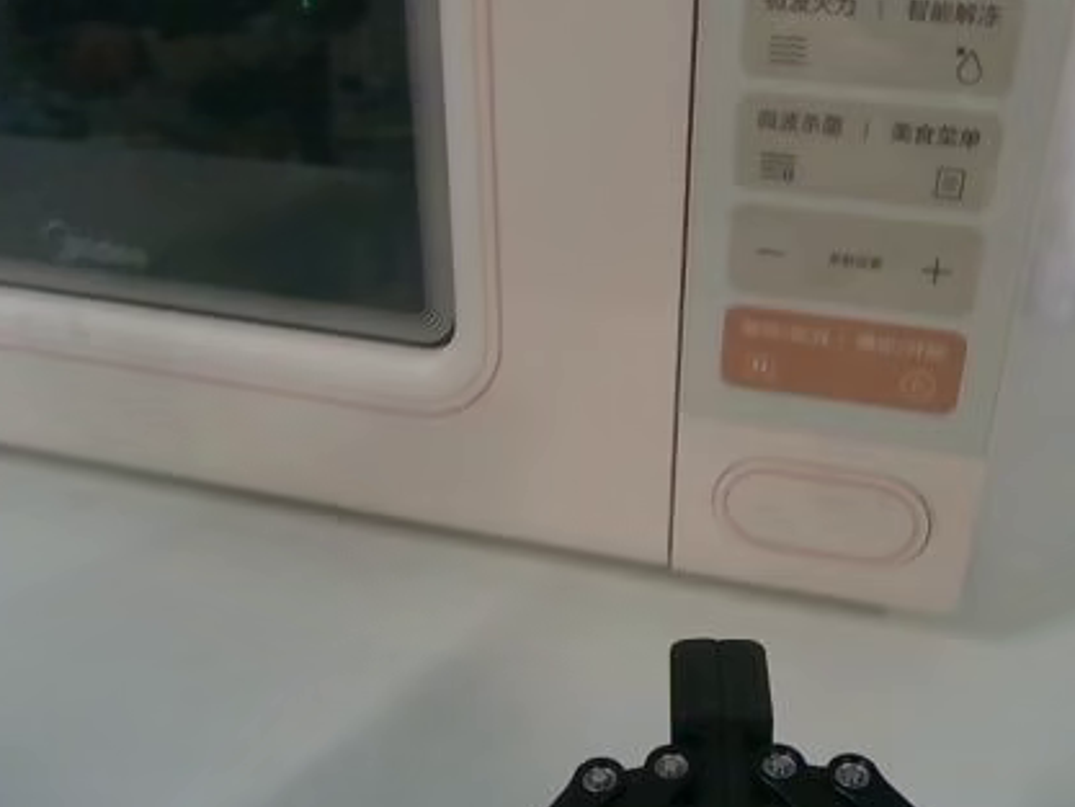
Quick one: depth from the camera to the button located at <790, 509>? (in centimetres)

Approximately 27 centimetres.

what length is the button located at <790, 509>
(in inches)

Approximately 2 inches.

